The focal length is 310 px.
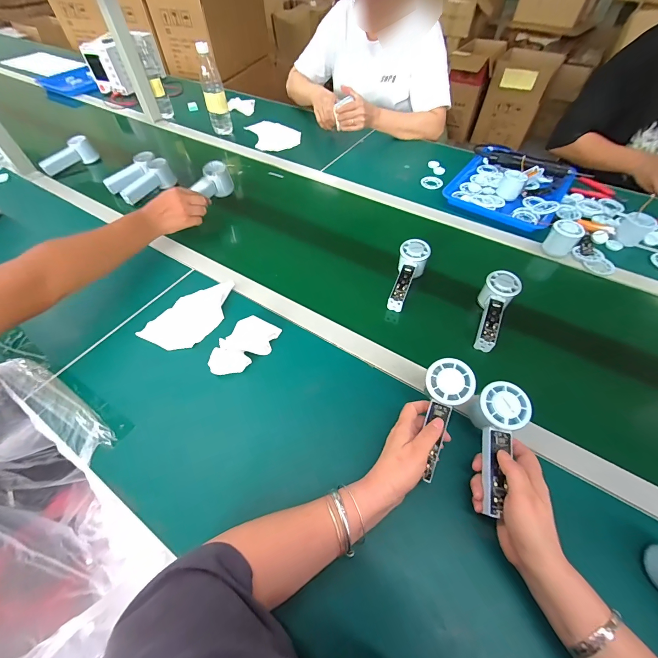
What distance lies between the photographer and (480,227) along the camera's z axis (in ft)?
2.450

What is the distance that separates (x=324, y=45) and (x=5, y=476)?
1.439 m

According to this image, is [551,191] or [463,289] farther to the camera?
[551,191]

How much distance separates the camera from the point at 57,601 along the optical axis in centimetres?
61.7

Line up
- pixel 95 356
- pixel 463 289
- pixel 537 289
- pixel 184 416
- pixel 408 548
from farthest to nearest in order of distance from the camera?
pixel 537 289 > pixel 463 289 > pixel 95 356 > pixel 184 416 > pixel 408 548

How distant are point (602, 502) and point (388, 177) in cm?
85.3

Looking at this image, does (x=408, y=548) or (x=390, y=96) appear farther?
(x=390, y=96)

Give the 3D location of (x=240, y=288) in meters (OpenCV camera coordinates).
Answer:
(-0.176, -0.082, 0.613)

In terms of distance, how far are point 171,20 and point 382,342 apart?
7.476 ft

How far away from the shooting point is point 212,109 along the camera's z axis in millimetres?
979

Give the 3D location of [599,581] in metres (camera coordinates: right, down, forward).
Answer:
(0.315, 0.294, 0.357)

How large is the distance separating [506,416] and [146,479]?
0.470 meters

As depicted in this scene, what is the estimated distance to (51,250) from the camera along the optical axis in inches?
18.72

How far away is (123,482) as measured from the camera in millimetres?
406

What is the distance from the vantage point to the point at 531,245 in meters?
0.715

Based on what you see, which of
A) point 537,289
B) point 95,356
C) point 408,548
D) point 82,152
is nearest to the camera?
point 408,548

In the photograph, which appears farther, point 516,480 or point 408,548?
point 408,548

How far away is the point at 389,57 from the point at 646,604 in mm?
1309

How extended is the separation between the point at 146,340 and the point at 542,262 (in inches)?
33.48

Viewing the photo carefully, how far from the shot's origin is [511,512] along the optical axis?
1.086ft

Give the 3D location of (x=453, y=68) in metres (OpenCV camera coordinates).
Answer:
(0.836, -1.747, 2.064)

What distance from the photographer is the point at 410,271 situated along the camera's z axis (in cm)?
59.3

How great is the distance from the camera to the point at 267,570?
307mm
